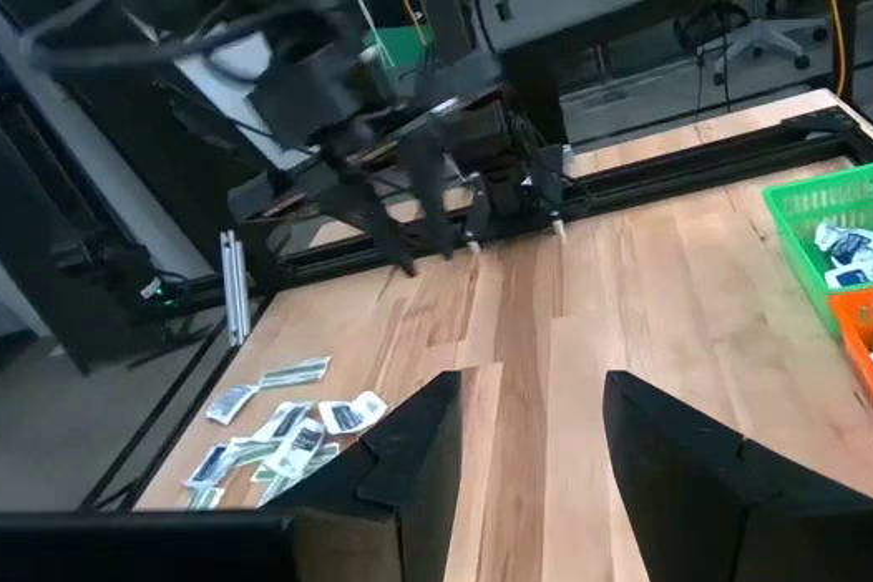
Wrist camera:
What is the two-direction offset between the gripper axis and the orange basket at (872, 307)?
9.3 inches to the right and 2.8 inches down.
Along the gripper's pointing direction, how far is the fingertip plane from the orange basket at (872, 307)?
Approximately 8.8 inches.
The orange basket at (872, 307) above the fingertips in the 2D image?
Yes.
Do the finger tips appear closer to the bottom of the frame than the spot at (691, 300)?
Yes.
